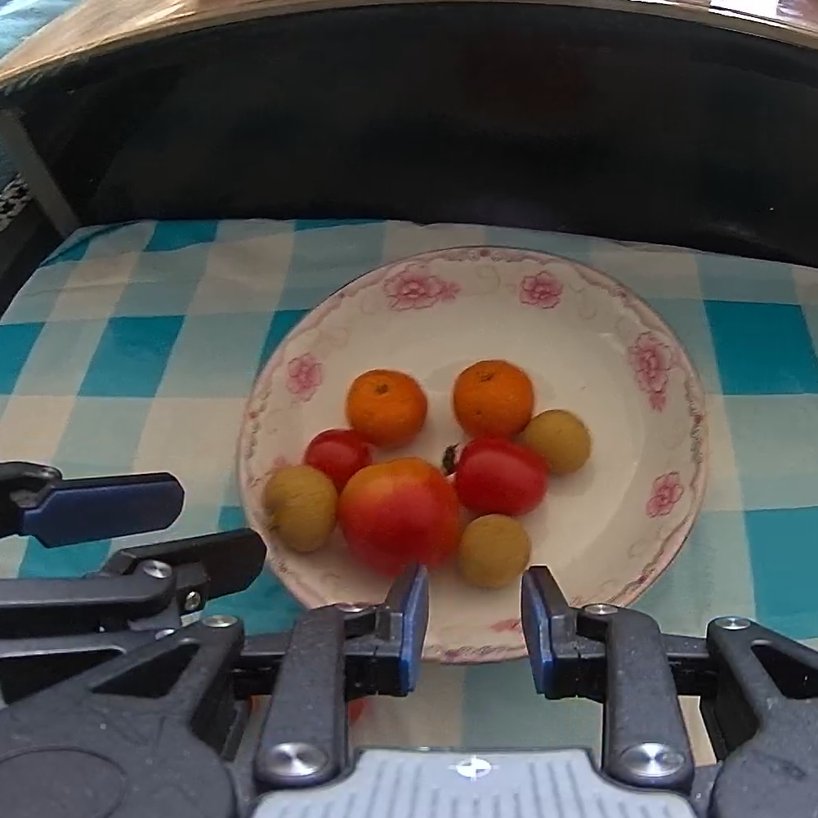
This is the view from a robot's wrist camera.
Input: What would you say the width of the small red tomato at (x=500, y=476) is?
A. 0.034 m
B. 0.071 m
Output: A
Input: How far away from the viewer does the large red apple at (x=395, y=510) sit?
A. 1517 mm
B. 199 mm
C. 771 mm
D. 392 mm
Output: B
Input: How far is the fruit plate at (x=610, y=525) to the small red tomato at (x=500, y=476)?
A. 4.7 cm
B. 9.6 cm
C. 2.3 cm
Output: A
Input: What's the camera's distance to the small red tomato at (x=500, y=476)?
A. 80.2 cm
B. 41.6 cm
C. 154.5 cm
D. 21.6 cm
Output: D
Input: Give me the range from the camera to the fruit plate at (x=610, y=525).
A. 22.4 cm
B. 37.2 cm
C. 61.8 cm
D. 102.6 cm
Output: A
